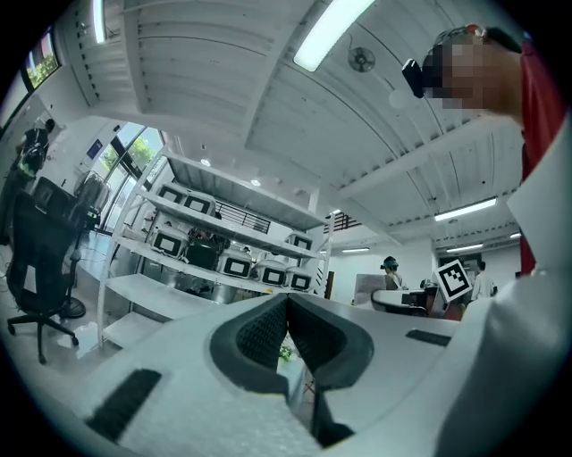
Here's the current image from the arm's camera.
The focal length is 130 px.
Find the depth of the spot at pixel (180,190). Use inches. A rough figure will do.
43 in.

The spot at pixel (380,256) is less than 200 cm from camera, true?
Nope.

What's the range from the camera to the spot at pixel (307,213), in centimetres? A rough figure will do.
144 cm.

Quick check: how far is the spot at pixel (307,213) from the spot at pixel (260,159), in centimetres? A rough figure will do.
122 cm.

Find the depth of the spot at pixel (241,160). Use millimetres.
1859 mm.

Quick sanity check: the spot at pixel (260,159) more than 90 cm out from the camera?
Yep.

